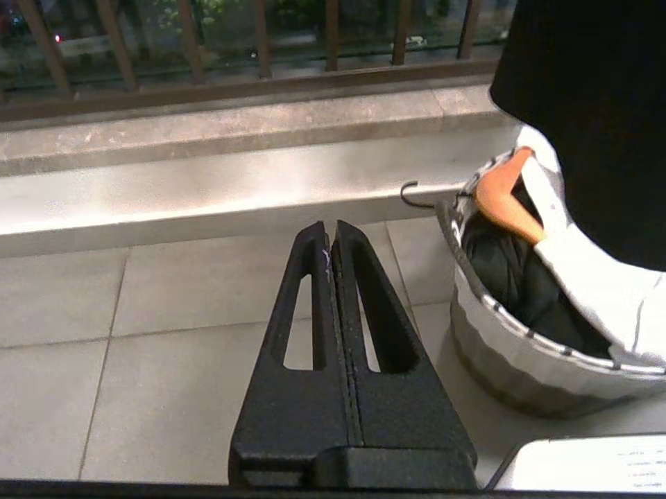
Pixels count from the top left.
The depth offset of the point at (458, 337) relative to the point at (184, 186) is -17.6 cm.
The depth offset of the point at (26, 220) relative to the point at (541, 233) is 32.7 cm.
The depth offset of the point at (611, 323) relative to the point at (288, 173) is -40.8 cm.
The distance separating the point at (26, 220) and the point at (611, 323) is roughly 104.1 cm.
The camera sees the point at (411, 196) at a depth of 100.7 cm.
